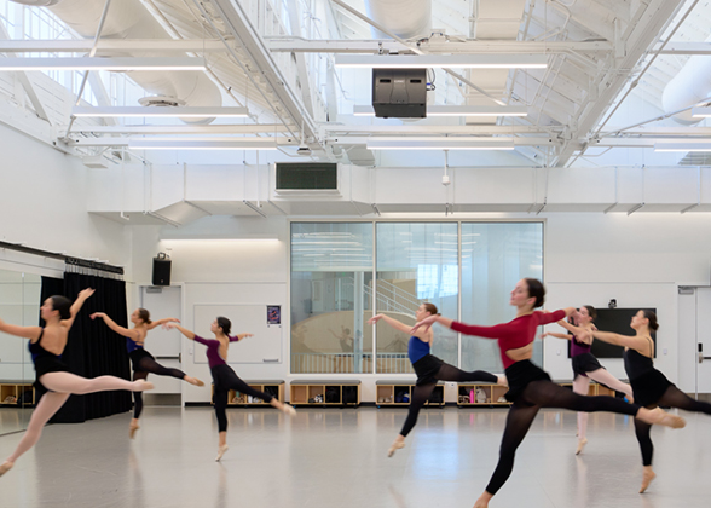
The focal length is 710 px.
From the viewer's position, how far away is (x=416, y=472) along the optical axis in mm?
7117

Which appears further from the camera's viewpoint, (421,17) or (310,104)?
(310,104)

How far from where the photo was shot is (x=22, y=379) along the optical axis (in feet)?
38.1

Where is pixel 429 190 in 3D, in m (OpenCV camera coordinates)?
(1.43, -1.21, 13.55)

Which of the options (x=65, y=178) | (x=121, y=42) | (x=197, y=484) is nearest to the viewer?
(x=197, y=484)

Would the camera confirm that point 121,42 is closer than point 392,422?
Yes

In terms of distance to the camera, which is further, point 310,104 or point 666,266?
point 666,266

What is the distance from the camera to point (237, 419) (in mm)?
12548

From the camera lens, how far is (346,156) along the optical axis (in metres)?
14.2

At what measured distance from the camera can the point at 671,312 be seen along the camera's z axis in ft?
46.4

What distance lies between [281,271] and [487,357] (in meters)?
4.68

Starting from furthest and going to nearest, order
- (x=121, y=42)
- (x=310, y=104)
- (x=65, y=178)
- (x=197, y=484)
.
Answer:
(x=65, y=178) > (x=310, y=104) > (x=121, y=42) > (x=197, y=484)

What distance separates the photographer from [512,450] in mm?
4536

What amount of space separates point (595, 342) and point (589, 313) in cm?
772

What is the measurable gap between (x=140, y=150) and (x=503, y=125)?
7465 millimetres

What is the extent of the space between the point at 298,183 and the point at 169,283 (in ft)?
13.0

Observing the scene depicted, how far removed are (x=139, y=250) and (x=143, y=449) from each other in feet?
23.1

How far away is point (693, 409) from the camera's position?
17.6ft

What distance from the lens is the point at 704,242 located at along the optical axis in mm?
14251

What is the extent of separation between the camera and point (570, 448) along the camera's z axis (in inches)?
338

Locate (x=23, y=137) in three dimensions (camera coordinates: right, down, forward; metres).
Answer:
(-5.19, -1.83, 11.68)

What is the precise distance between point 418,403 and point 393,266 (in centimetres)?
765

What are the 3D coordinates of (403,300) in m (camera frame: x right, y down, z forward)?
(1.02, 0.98, 14.92)
